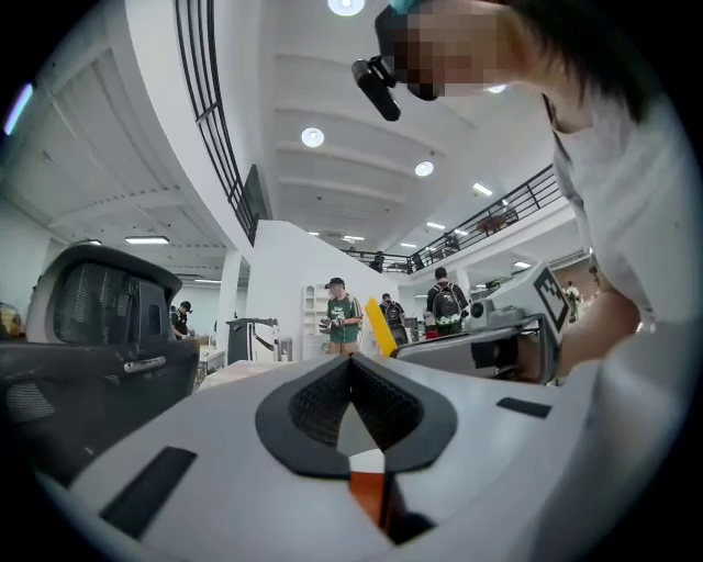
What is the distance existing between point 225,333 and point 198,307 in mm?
2531

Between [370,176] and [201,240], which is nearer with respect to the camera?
[201,240]

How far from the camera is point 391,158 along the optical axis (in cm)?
388.9

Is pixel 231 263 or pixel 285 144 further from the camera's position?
pixel 285 144

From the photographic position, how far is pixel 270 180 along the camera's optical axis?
13.391 ft

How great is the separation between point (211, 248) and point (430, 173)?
5.935 metres

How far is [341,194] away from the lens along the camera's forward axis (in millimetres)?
5167

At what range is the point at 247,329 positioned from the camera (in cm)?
213.6

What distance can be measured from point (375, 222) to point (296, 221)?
125.23 inches

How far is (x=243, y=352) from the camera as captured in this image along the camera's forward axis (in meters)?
2.010

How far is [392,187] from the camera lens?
4893mm

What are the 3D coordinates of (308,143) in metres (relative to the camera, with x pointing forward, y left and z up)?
(3.180, 0.979, 3.172)

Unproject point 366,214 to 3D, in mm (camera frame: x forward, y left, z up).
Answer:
(6129, -630, 2469)

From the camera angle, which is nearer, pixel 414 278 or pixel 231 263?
pixel 231 263

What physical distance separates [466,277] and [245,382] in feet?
17.238

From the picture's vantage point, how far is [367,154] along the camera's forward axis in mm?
3806

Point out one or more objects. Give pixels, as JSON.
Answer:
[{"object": "knife", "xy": [381, 328]}]

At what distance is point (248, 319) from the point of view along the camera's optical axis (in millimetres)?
2180
